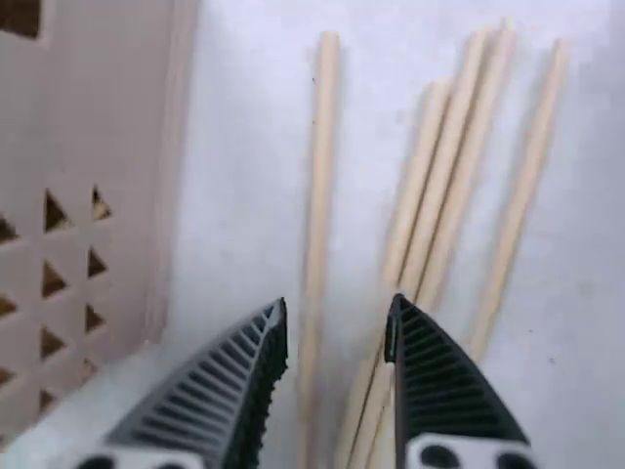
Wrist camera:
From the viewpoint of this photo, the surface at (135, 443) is 0.080 m away.
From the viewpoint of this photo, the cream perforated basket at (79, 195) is 0.111 m away.
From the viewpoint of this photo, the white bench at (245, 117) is 0.150 m away.
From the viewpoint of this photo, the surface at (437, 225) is 0.142 m away.
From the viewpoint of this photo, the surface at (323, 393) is 0.158 m away.
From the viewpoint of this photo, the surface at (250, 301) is 0.159 m away.
